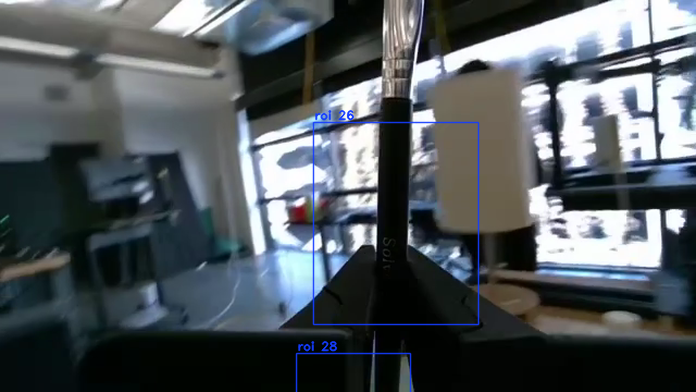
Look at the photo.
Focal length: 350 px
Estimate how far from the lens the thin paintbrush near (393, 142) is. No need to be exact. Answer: 0.1 m
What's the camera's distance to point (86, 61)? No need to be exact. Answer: 3.1 m
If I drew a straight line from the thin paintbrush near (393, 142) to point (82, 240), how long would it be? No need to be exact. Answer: 3.4 m
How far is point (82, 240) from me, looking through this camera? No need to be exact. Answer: 2.7 m
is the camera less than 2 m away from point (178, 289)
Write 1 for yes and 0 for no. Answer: 0
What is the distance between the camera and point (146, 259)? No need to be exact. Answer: 3.2 m
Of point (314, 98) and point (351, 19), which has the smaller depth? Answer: Point (351, 19)
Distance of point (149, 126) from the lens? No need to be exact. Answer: 3.9 m
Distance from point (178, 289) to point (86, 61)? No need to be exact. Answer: 2.5 m
